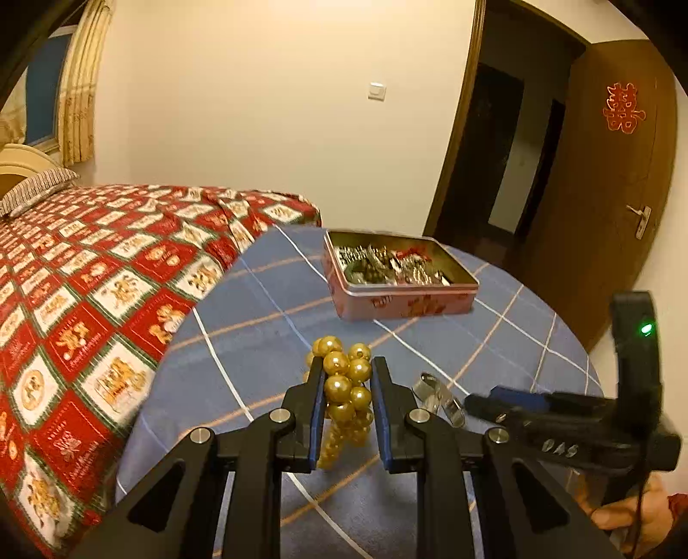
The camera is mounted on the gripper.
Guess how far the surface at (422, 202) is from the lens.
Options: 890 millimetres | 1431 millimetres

1431 millimetres

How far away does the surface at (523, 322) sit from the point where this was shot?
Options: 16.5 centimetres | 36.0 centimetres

36.0 centimetres

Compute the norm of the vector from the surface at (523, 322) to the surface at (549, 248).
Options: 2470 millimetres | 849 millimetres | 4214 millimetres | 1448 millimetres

1448 millimetres

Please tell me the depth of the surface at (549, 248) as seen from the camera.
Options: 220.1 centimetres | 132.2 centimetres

132.2 centimetres

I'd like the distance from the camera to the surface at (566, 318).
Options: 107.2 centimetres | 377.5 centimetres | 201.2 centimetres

107.2 centimetres

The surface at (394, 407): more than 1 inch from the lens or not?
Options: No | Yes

Yes

